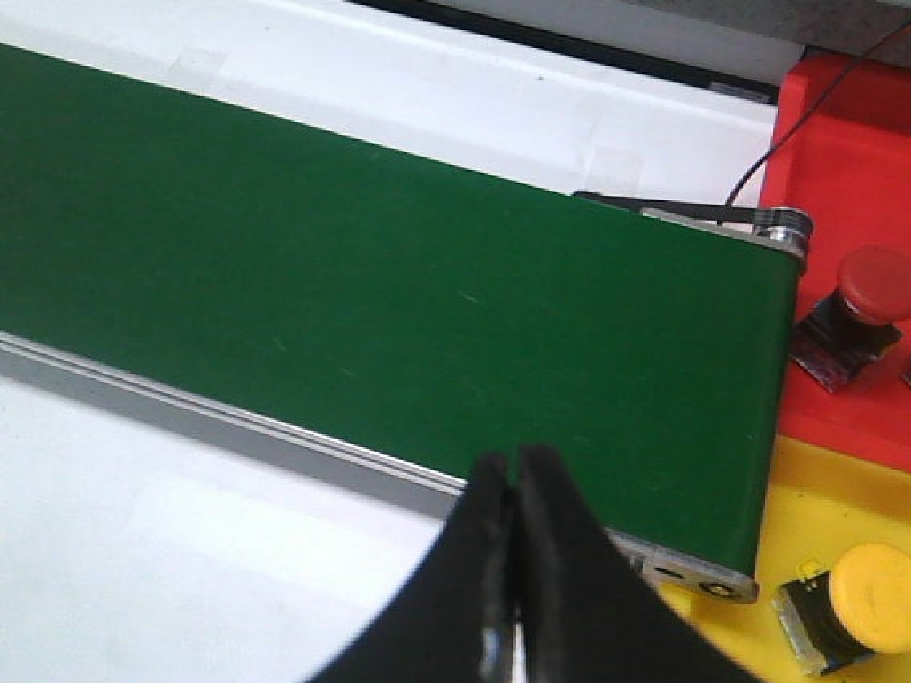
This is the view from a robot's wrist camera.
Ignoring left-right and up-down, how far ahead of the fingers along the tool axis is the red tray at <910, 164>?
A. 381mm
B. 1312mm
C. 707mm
A.
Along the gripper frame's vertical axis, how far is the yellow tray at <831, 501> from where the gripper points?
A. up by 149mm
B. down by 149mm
B.
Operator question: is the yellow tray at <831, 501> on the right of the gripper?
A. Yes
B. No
A.
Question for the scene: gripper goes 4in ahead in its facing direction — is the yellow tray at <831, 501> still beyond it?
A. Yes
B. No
A.
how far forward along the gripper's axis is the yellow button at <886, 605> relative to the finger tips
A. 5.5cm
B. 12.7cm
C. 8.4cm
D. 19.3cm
B.
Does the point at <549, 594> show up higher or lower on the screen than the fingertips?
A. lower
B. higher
A.
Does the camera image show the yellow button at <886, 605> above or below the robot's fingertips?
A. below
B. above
A.
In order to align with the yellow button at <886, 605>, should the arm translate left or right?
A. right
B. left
A.
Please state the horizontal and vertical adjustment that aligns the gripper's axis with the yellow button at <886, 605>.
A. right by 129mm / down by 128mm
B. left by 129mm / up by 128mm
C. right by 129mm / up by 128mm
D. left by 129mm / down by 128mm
A.
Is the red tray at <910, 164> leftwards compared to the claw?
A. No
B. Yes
A.
